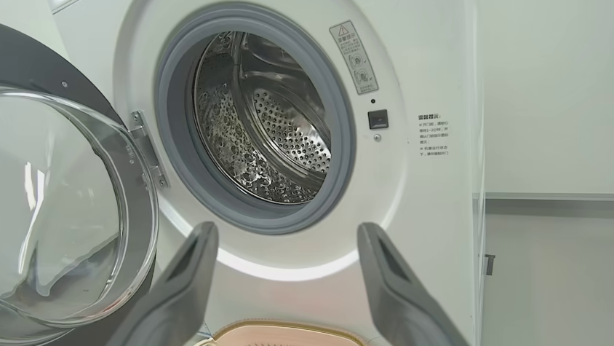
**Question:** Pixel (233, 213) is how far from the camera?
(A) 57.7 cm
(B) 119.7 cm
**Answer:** A

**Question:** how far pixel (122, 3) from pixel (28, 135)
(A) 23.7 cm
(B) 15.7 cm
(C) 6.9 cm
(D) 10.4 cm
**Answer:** A

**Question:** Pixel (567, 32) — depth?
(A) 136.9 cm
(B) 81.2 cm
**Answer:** B

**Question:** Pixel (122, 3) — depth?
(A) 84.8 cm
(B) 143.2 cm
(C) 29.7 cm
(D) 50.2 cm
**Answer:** D

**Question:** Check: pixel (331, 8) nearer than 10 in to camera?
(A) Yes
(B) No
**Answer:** B

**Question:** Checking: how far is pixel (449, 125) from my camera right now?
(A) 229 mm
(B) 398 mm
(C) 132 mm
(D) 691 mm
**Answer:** B

